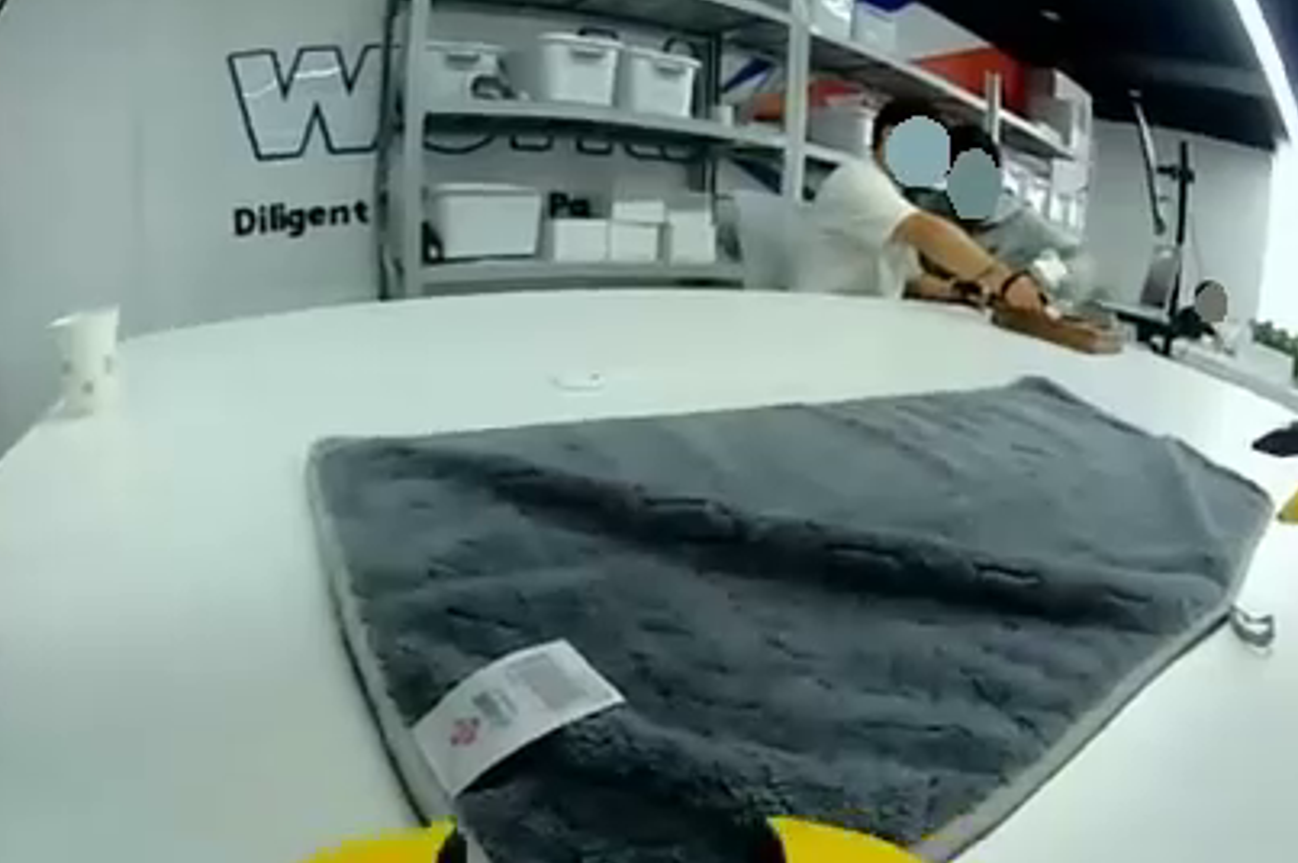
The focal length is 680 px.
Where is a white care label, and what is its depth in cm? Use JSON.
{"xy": [513, 706], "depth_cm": 17.4}
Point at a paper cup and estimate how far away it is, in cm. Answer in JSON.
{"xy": [85, 355], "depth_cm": 43.4}
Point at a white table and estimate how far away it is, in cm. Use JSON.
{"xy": [75, 697], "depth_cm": 17.5}
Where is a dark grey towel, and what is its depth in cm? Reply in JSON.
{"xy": [813, 561], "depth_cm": 25.4}
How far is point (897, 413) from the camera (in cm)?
46.6
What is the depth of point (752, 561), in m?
0.253
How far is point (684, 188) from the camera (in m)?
2.909
